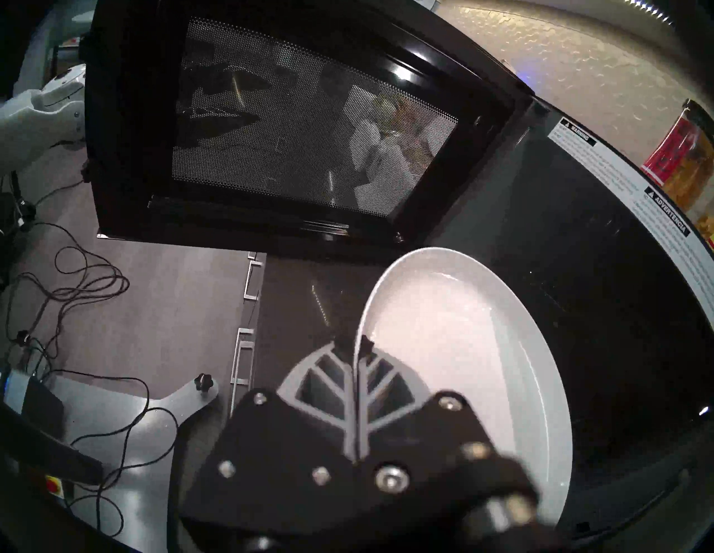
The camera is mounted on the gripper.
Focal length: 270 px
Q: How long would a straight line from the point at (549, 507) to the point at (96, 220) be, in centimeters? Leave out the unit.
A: 178.7
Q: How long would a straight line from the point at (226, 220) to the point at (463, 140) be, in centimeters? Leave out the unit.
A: 28.6
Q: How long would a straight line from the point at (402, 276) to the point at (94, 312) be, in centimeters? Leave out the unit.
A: 128.5
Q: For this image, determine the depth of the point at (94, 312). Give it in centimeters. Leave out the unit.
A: 90.1
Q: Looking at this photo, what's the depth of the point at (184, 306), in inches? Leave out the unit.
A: 42.8
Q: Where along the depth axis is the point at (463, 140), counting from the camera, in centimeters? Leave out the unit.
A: 30.0
